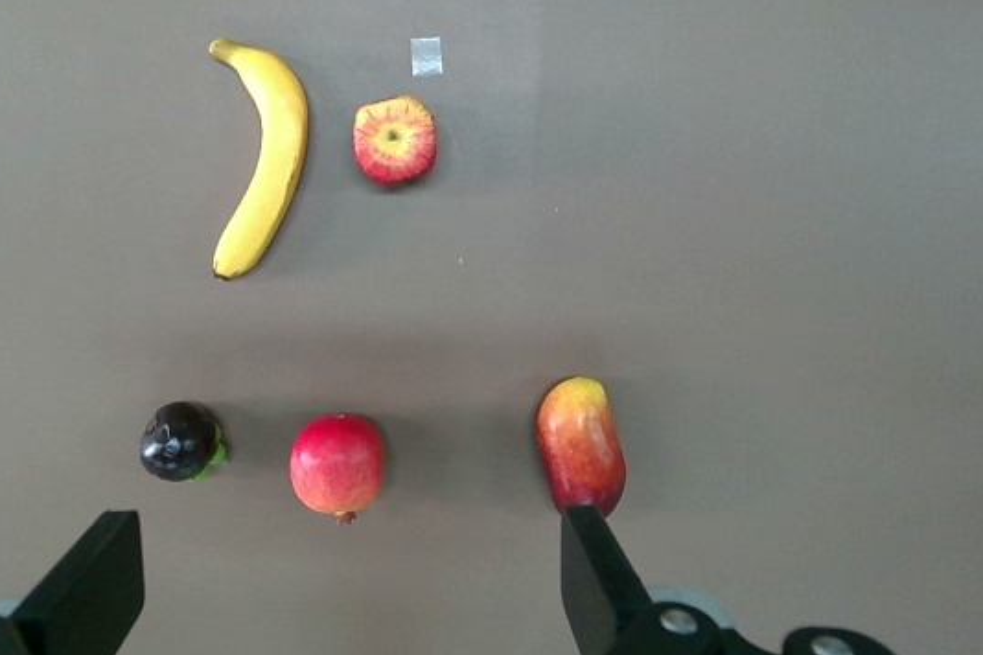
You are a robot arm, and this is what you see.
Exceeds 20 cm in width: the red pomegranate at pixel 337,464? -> no
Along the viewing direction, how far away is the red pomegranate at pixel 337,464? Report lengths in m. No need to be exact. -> 0.54 m from the camera.
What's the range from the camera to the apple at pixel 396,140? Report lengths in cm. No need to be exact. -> It's 54 cm away.
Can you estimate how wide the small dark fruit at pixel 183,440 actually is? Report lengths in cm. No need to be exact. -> Probably around 6 cm.
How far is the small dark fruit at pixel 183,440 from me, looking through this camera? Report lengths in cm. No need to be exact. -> That's 55 cm.
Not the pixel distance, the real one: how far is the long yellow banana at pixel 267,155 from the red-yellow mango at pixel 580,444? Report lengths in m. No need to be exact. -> roughly 0.33 m
